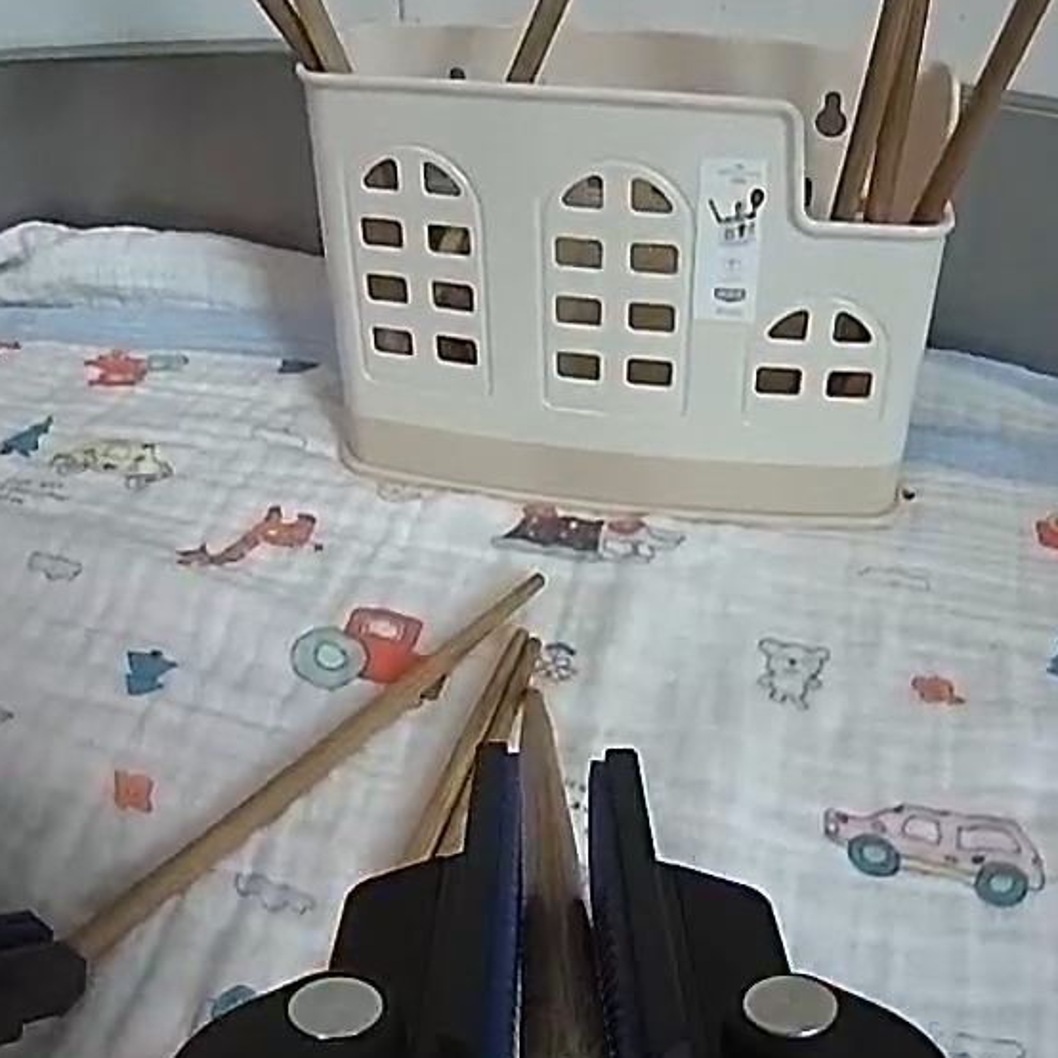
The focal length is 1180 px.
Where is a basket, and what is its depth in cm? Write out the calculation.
Position in the image: (591, 296)
Endpoints: (329, 259), (936, 284)
Size in the image = √((936 − 329)² + (284 − 259)²) = 608 px
True size ≈ 18.6 cm
Distance from the camera = focal length × true size ÷ size in the image = 1180 × 18.6 ÷ 608 = 36.1 cm
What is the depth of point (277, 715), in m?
0.311
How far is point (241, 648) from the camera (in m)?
0.331
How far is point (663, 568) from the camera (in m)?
0.359
